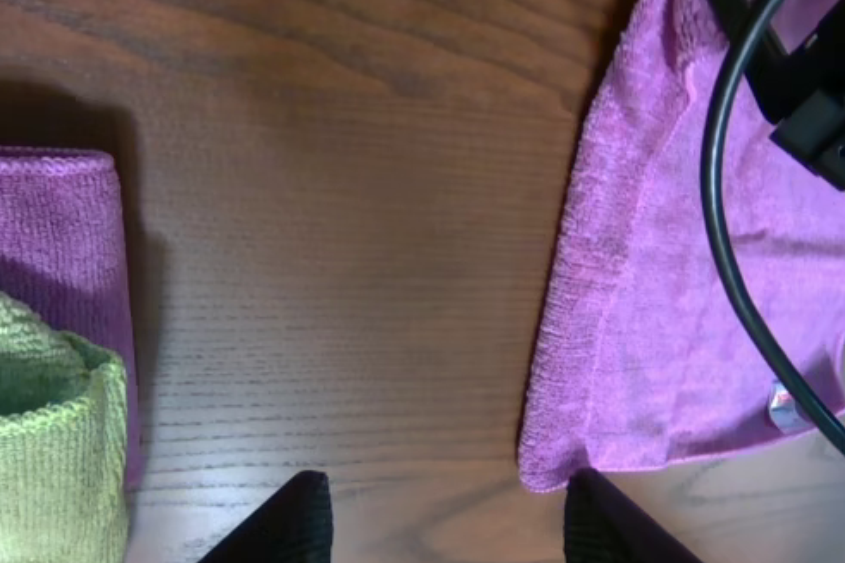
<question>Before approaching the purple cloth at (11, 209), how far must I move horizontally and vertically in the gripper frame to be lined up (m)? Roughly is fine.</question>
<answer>You'd move 0.12 m to the left and 0.03 m up.</answer>
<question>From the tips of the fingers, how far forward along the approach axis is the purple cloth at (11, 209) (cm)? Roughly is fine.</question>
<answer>Around 7 cm forward.</answer>
